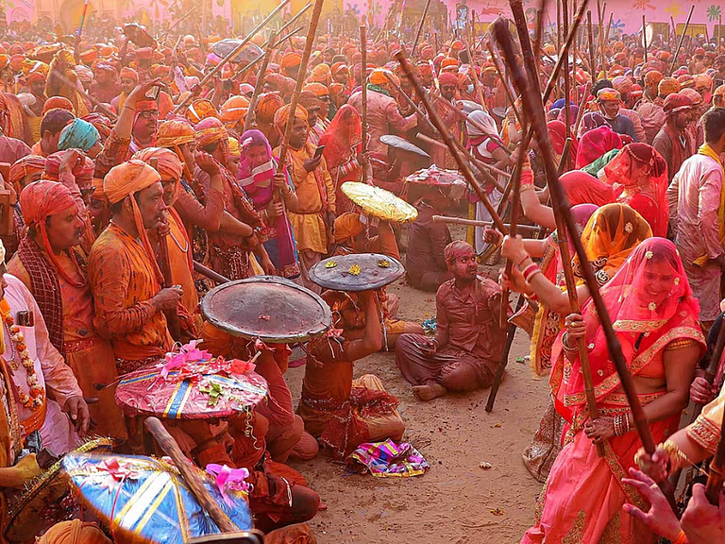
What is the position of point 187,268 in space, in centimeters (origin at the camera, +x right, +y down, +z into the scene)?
(-113, -2, 501)

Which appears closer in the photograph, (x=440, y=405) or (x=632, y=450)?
(x=632, y=450)

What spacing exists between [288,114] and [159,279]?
315 centimetres

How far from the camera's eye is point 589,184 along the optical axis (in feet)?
16.8

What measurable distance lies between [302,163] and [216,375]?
13.5ft

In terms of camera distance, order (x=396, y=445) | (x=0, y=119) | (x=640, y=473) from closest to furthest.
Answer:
(x=640, y=473)
(x=396, y=445)
(x=0, y=119)

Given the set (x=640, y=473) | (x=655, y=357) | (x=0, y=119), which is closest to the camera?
(x=640, y=473)

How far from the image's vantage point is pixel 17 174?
5783mm

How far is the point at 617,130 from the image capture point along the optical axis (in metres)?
9.10

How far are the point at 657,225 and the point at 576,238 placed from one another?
321 cm

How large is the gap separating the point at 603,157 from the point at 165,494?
16.5 ft

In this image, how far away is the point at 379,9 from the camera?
126 feet

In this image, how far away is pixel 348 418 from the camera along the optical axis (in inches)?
213

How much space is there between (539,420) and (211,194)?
3.09 m

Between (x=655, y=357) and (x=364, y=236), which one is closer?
(x=655, y=357)

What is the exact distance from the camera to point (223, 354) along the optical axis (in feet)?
15.5

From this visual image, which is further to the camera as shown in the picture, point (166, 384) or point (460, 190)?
point (460, 190)

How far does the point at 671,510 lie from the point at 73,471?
73.7 inches

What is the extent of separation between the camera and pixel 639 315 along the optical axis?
3250 mm

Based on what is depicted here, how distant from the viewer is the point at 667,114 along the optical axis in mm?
7979

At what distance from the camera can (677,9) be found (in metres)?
35.0

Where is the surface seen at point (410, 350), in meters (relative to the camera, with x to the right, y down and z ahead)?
(0.42, 0.69, 6.64)

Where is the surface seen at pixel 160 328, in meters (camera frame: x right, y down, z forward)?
(-1.16, 0.32, 4.45)
